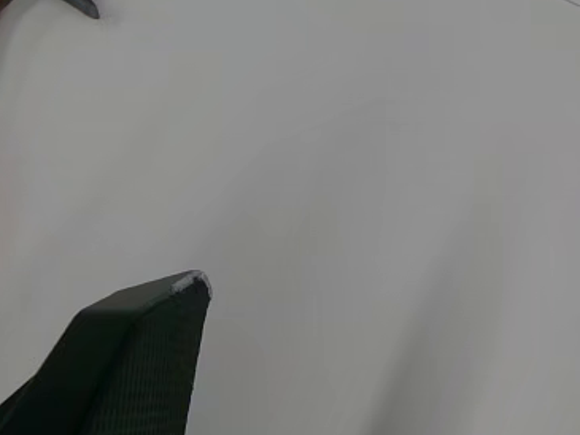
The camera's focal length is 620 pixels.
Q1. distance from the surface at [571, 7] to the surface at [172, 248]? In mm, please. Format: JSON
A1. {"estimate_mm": 201}

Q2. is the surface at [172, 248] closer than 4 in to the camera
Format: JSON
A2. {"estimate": false}

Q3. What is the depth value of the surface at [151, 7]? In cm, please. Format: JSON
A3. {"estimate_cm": 23.9}

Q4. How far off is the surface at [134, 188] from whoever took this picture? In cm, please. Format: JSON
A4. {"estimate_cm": 20.5}

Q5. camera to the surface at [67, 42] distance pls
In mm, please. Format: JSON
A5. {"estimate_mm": 229}

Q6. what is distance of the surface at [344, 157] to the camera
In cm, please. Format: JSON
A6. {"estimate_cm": 21.8}

